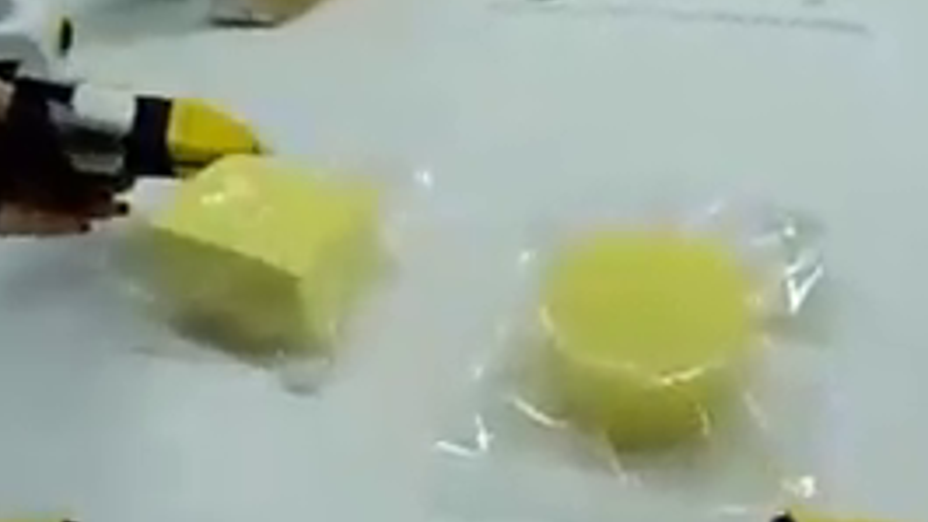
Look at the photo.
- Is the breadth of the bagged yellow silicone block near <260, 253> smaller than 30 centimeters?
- Yes
